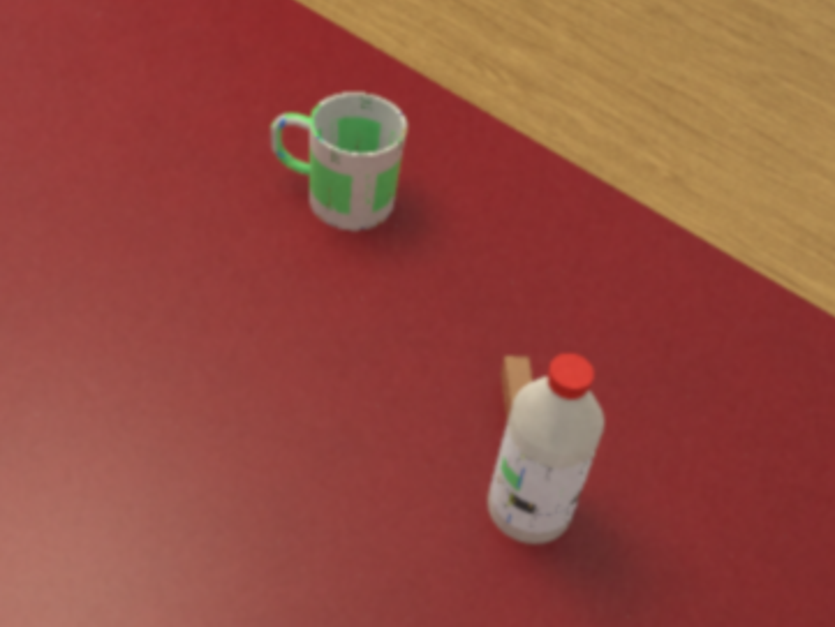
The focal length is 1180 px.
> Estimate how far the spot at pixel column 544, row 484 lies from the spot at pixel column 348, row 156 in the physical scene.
Around 35.3 cm.
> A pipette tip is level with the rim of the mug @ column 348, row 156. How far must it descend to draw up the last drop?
Around 9.4 cm.
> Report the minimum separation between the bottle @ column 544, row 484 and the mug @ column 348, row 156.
Around 28.4 cm.
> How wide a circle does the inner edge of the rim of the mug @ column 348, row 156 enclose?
Around 8.2 cm.
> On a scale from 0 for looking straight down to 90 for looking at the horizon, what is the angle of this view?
Around 41 deg.
